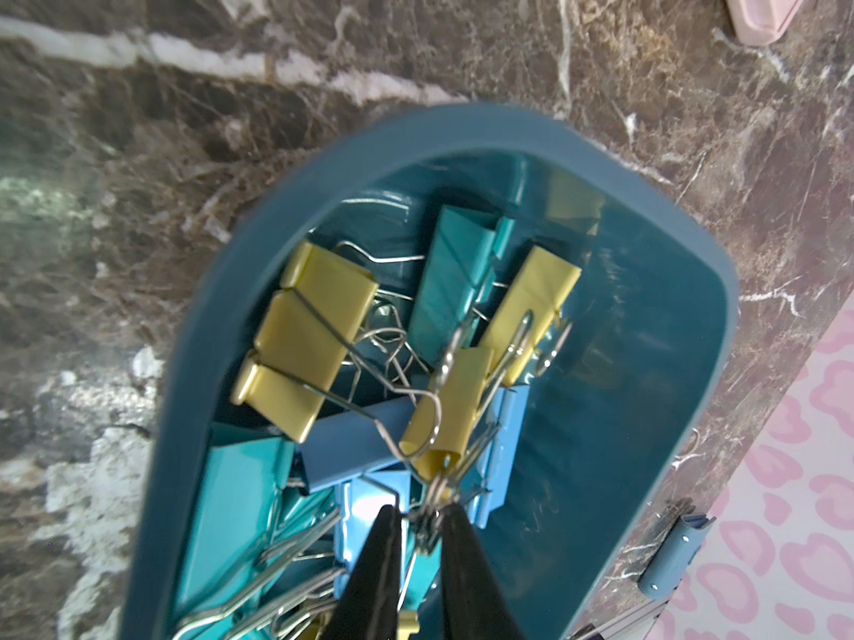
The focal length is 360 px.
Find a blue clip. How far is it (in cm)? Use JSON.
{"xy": [471, 236], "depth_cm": 11.2}
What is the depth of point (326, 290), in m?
0.102
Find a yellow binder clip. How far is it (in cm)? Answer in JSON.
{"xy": [321, 303], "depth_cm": 10.2}
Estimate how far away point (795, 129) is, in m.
0.217
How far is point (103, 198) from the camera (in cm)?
8.5
